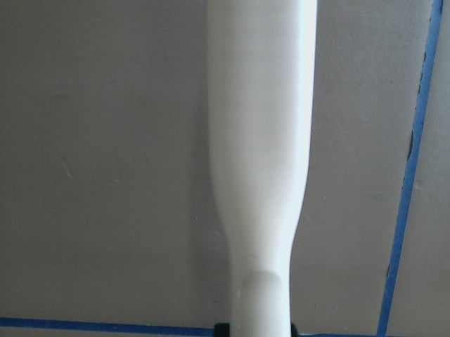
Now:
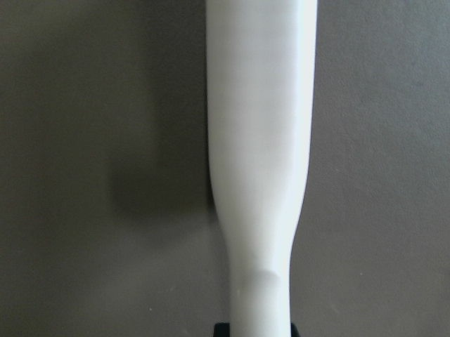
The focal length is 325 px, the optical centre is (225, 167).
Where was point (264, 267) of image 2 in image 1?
moved
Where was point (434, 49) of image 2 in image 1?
[368, 65]
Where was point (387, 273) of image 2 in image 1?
[340, 198]
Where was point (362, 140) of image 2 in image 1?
[326, 116]
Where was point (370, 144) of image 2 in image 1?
[331, 119]
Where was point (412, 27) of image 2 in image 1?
[355, 52]
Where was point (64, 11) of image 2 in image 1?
[156, 36]
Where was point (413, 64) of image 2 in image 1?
[356, 73]
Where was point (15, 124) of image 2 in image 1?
[122, 102]
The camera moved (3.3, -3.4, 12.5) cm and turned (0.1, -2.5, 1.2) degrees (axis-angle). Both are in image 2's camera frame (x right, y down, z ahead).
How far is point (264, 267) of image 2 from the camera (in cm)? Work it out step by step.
Same point in image 1: it moved, so can't triangulate
Depth by eye ≈ 12.9 cm
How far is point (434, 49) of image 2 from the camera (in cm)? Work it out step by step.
Same point in image 1: (368, 65)
Lens distortion: small
Corrected for the turn = (368, 65) rotated by (-0.1, 2.5, -1.2) degrees = (383, 60)
Disparity in x = 383 − 434 = -51 px
Pixels from centre = 383 − 225 = 158 px
Depth = (focal length × move right − pixels from centre × move ahead) ÷ disparity = (325 × 3.3 − 158 × 12.5) ÷ (-51) = (1072.5 − 1975) ÷ (-51) = -902.5 ÷ (-51) = 17.7 cm
